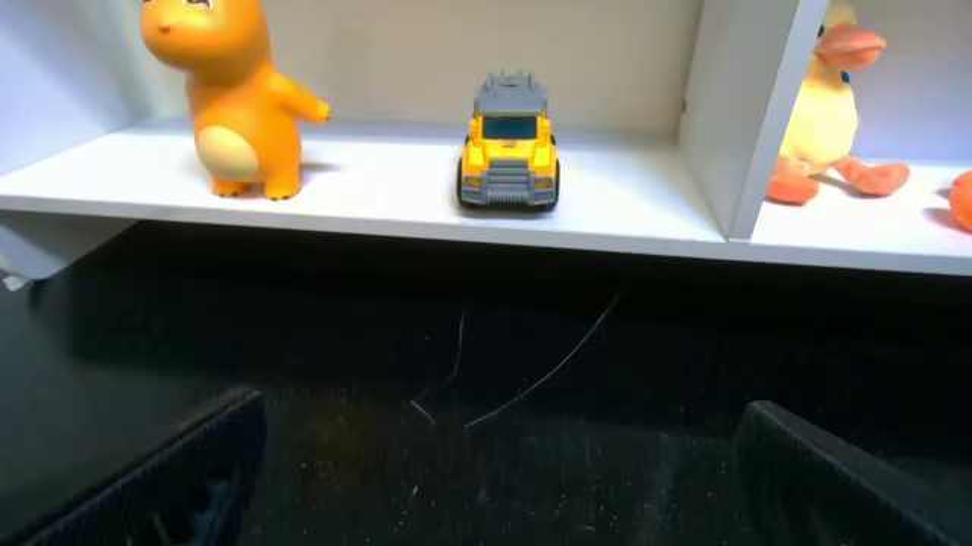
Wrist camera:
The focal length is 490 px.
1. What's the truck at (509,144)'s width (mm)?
about 52 millimeters
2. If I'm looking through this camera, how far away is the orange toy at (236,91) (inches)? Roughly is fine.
about 11 inches
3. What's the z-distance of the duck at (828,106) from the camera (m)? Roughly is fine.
about 0.32 meters
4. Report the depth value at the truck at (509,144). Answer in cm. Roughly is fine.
about 28 centimeters
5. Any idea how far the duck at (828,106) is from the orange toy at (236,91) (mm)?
about 372 millimeters
